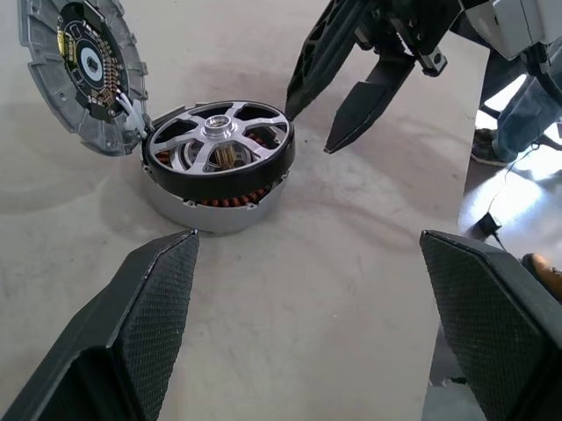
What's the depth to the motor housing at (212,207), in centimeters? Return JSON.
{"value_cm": 19.2}
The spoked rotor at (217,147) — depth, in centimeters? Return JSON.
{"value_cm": 19.6}
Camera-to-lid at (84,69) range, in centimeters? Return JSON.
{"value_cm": 16.7}
